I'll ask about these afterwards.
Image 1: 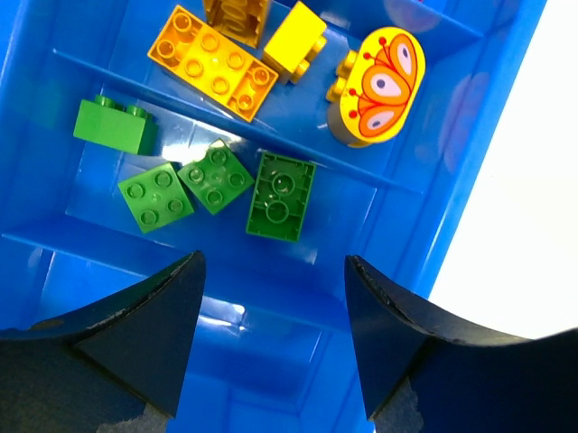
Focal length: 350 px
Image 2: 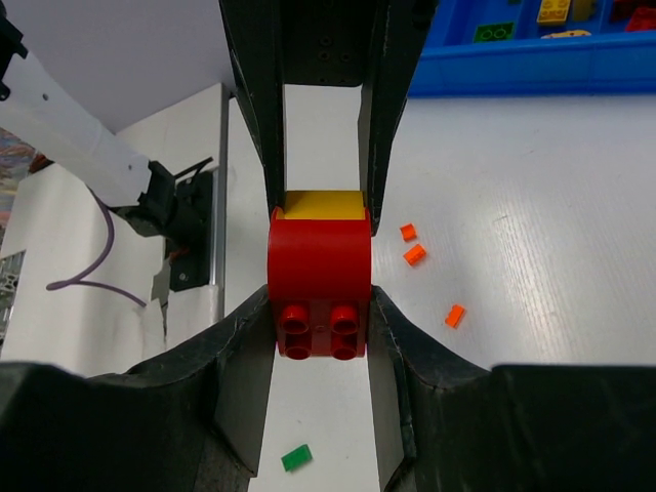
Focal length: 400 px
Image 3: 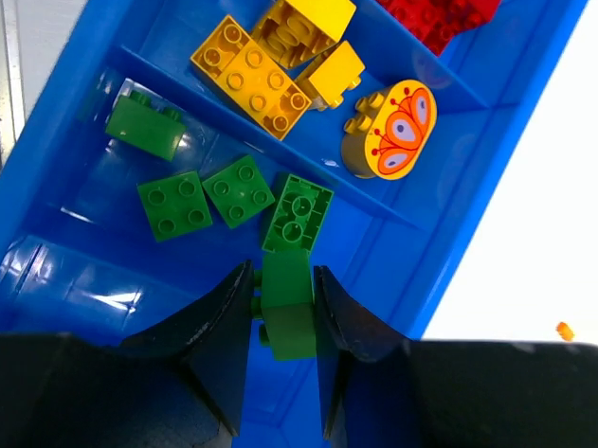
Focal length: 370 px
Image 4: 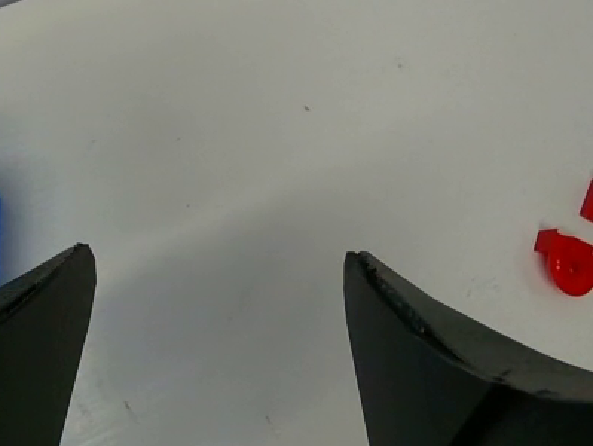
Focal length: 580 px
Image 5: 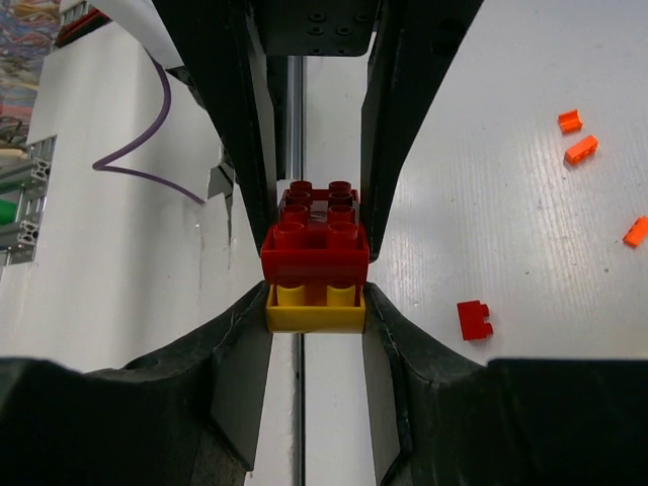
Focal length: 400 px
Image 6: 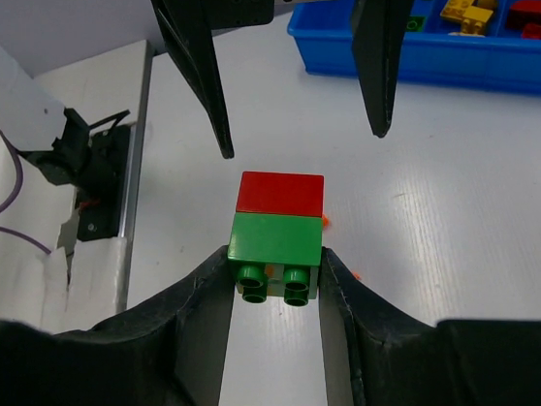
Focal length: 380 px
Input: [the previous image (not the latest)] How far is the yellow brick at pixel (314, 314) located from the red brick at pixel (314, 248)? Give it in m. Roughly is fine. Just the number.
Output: 0.02
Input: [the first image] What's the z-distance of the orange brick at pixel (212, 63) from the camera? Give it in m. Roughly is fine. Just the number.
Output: 0.19
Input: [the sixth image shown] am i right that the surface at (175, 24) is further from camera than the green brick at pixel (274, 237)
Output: Yes
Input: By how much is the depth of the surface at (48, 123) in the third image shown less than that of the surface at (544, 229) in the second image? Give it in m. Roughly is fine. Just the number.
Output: 0.31
